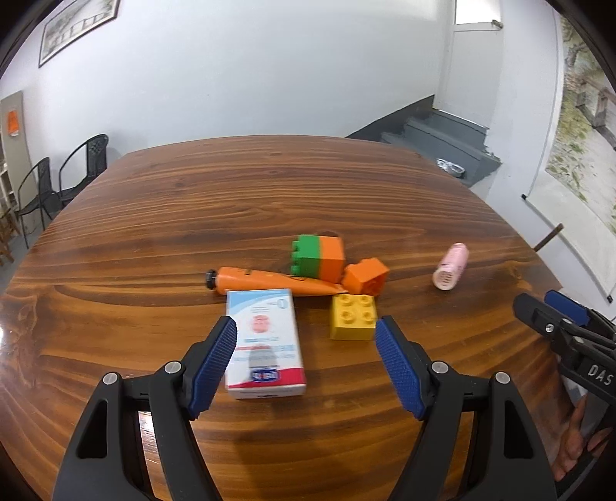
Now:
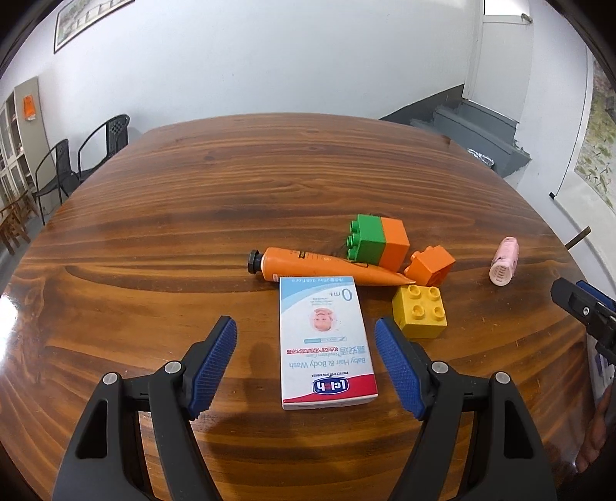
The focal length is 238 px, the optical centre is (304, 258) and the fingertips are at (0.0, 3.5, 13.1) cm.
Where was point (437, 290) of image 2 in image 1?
[370, 297]
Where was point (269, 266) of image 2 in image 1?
[221, 283]
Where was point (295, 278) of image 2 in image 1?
[241, 291]
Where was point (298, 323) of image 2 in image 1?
[240, 327]
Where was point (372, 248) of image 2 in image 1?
[310, 264]
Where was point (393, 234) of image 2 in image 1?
[330, 251]
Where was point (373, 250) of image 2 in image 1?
[311, 265]
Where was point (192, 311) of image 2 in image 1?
[162, 321]
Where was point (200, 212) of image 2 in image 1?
[169, 237]
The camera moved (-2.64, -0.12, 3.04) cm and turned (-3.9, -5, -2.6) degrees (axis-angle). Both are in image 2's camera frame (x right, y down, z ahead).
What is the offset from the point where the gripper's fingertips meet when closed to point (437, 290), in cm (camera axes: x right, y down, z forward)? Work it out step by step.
In image 1: (370, 297)
Lens distortion: too large to triangulate
Estimated depth ~ 14.2 cm
Right of the camera ~ 9.0 cm
Down from the camera ~ 2.1 cm
Offset = (right, down, depth) - fingertips = (9.0, 2.1, 14.2) - (0.0, 3.5, 13.1) = (9.0, -1.4, 1.1) cm
Is that point where the fingertips would close? no
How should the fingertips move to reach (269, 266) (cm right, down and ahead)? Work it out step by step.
In image 1: (221, 283)
Lens distortion: too large to triangulate
Estimated depth ~ 15.4 cm
Right of the camera = (x - centre x) * depth / focal length = (269 - 304) * 15.4 / 238 = -2.3 cm
Down from the camera = (y - centre y) * depth / focal length = (266 - 258) * 15.4 / 238 = 0.5 cm
Offset = (right, down, depth) - fingertips = (-2.3, 0.5, 15.4) - (0.0, 3.5, 13.1) = (-2.3, -3.0, 2.3) cm
Is that point where the fingertips would close? no
